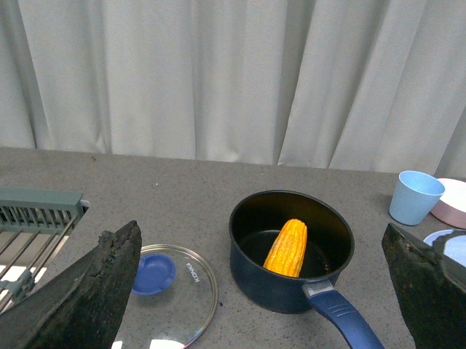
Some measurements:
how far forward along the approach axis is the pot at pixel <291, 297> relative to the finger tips 0.156 m.
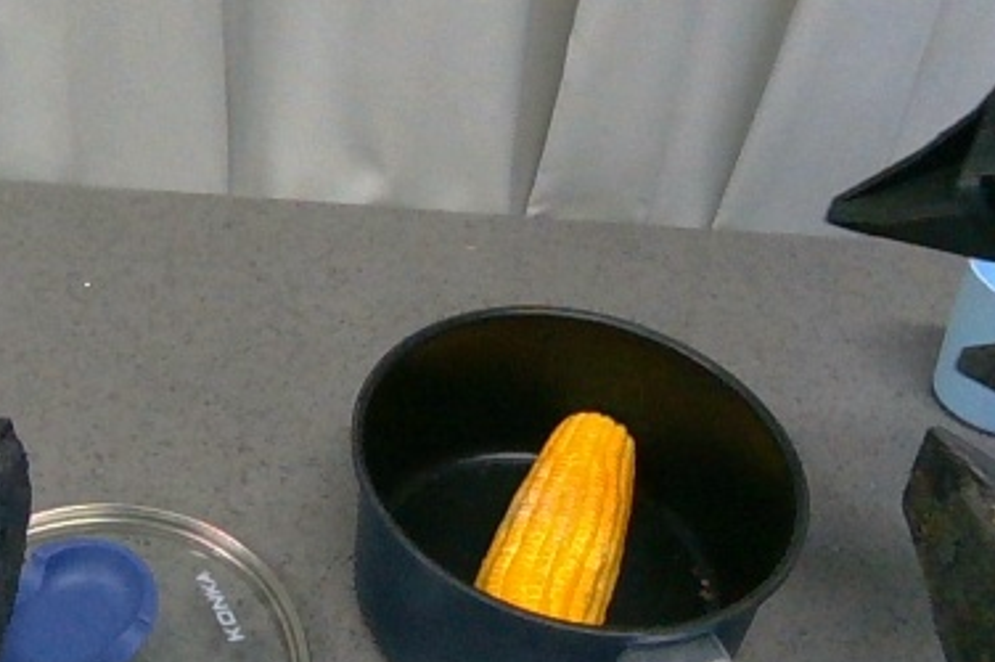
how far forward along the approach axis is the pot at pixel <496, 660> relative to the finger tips 0.161 m.
